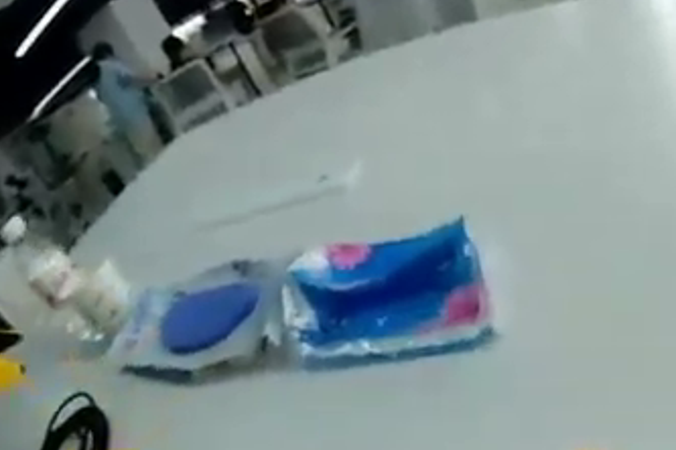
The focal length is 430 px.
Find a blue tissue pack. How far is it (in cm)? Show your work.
Location: (411, 296)
Edges: (284, 319), (484, 280)
Apparent size = √((484 - 284)² + (319 - 280)²) = 204 px
Physical size ≈ 13.4 cm
Depth = focal length · physical size / apparent size = 430 · 13.4 / 204 = 28.2 cm
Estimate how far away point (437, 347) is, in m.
0.247
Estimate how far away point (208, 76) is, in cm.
270.8
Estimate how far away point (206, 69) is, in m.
2.669
